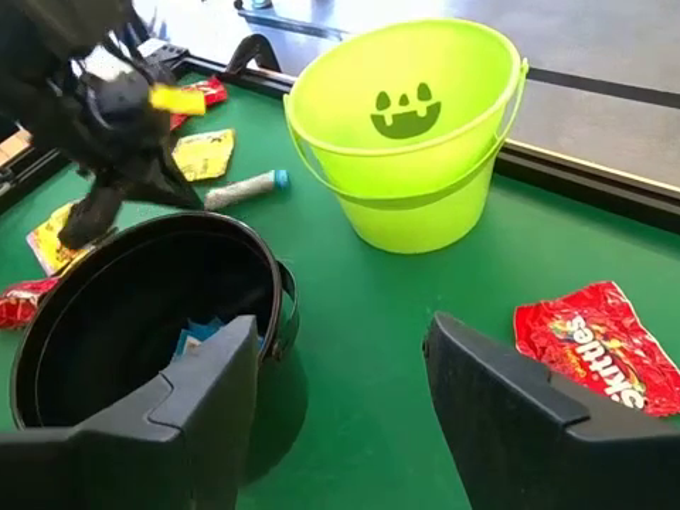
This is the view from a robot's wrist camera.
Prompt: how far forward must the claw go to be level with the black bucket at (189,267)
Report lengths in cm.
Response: 18.4 centimeters

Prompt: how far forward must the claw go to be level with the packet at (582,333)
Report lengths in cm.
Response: 14.4 centimeters

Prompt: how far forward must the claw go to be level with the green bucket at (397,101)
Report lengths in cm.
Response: 30.5 centimeters

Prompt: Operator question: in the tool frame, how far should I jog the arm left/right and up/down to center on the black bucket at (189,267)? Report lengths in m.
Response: 0.086 meters left, then 0.058 meters down

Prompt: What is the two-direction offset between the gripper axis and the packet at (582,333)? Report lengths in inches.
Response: 6.1 inches right, then 3.3 inches down

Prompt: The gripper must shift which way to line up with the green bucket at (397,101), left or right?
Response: right

